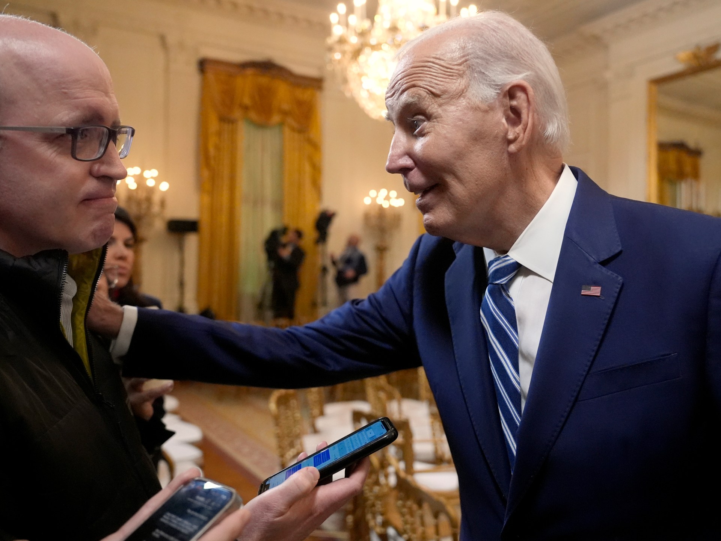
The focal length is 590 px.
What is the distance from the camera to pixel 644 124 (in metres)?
8.75

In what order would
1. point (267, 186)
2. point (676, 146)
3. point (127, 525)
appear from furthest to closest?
point (267, 186) → point (676, 146) → point (127, 525)

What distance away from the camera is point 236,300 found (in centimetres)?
991

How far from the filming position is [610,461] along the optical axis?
1059 millimetres

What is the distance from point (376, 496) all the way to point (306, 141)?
864 centimetres

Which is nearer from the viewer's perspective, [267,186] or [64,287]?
[64,287]

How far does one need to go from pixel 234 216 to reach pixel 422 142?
8912mm

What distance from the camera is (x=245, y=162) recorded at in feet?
33.2

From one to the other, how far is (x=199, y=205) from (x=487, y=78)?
29.5 feet

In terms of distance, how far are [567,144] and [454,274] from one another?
0.42 meters

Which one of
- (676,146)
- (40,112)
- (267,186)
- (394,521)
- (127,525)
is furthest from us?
(267,186)

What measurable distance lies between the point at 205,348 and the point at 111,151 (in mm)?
595

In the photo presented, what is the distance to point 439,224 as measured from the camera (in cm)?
133

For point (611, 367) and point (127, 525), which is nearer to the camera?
point (127, 525)

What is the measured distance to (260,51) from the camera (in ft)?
33.2

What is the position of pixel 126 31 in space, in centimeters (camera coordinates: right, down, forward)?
(-357, -365, 912)

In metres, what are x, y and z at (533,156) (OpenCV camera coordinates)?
(0.40, -0.26, 1.34)

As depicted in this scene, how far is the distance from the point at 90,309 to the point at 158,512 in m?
0.69

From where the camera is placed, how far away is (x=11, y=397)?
0.85 m

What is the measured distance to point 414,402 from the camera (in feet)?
15.9

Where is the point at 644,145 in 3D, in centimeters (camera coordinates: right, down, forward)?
(430, -189, 875)

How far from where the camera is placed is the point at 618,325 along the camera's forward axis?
113cm

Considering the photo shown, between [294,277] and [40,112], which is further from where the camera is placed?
[294,277]
